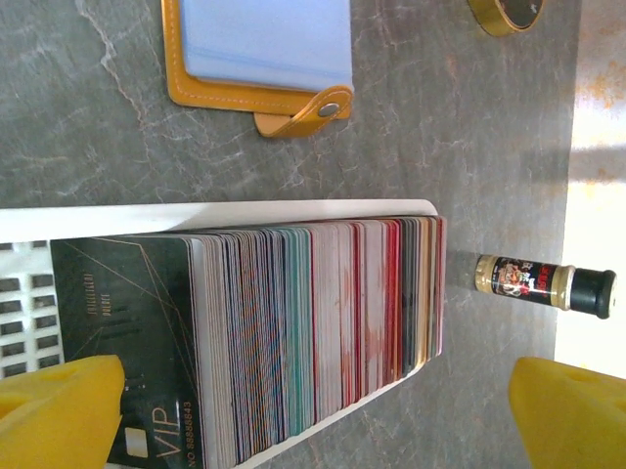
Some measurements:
What's the distance from my viewpoint to the credit cards at (x=323, y=313)?

By my estimate, the credit cards at (x=323, y=313) are 15.8 cm from the camera.

What's the distance from my viewpoint to the white tray at (x=196, y=210)?

By my estimate, the white tray at (x=196, y=210) is 12.9 cm from the camera.

What's the distance from my viewpoint to the spot at (x=543, y=126)?

By my estimate, the spot at (x=543, y=126) is 45.7 cm from the camera.

